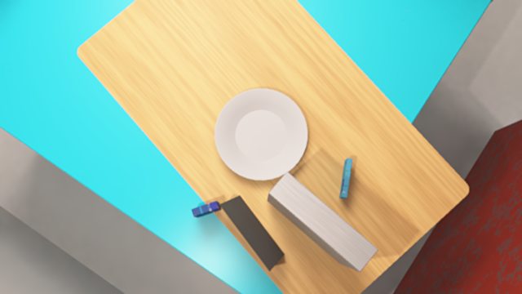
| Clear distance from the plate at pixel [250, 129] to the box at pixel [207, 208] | 2.4 inches |
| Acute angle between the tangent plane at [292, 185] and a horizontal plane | 0 degrees |
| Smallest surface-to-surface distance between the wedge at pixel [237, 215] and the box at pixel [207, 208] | 0.2 inches |
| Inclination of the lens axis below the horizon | 82 degrees |
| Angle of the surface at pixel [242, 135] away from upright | 90 degrees |
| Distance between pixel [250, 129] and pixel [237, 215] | 7.1 inches |
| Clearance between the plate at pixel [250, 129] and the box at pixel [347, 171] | 3.0 inches |
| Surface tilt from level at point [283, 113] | 25 degrees |
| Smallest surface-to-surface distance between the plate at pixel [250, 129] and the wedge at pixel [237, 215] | 1.4 inches |
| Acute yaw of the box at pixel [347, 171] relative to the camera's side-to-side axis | 81 degrees |
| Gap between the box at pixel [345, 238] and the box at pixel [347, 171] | 1.9 inches |
